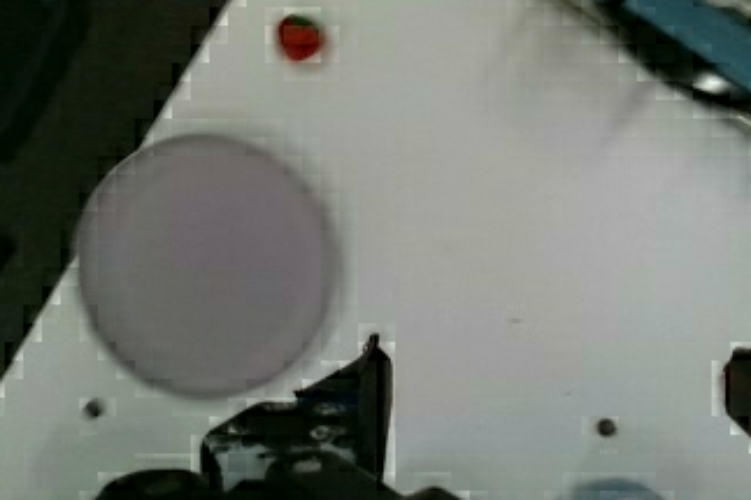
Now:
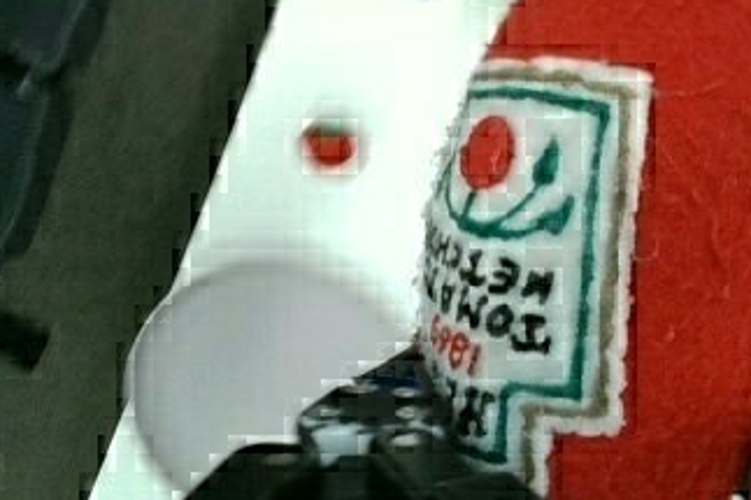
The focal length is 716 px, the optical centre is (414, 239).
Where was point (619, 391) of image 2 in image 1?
out of view
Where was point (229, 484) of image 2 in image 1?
on the gripper
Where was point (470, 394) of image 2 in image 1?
moved
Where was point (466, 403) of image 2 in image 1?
moved
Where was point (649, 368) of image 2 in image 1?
out of view
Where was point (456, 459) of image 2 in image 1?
on the gripper
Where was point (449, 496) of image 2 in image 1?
on the gripper
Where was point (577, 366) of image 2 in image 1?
out of view
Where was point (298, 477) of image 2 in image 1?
on the gripper
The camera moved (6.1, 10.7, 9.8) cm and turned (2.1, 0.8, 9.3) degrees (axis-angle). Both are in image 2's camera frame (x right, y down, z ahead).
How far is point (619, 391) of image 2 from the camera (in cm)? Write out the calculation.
Same point in image 1: out of view, so can't triangulate
Depth ≈ 11.0 cm
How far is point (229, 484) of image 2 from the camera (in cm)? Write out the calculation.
Same point in image 1: it moves with the camera, so can't triangulate
Depth ≈ 9.5 cm
